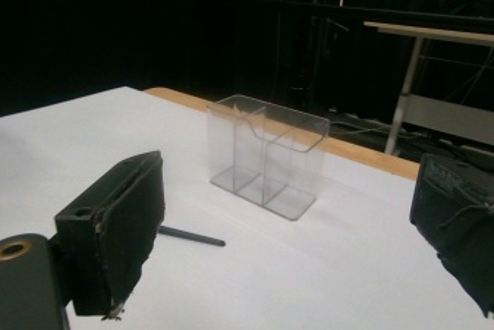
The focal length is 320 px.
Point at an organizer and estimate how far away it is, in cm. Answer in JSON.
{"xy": [273, 156], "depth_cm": 32.8}
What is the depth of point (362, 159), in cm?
52.4
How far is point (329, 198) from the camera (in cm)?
38.6
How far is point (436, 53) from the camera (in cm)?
167.6
